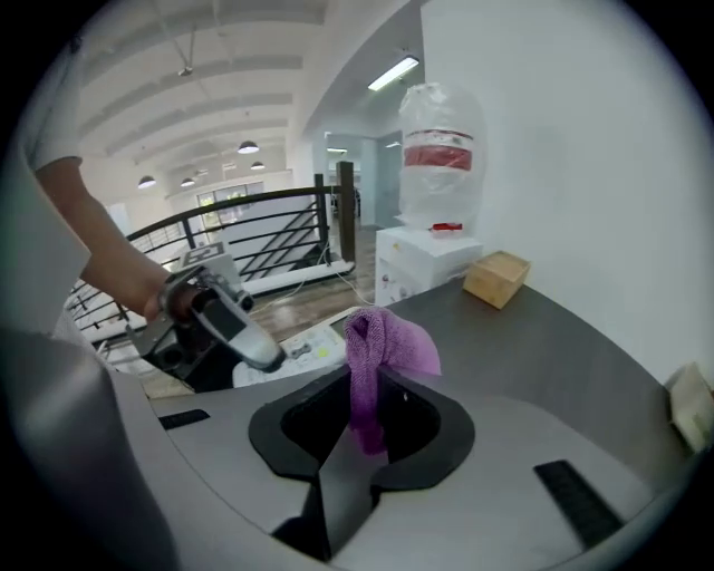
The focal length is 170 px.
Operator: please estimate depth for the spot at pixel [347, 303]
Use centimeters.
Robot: 163.2 centimeters
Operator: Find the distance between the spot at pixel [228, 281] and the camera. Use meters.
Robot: 0.162 meters
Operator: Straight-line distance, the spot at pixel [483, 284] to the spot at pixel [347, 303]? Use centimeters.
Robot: 136.6 centimeters
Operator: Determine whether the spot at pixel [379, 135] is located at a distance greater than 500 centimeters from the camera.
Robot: no
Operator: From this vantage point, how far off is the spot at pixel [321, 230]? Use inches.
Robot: 71.5 inches
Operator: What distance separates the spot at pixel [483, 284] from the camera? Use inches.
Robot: 14.1 inches
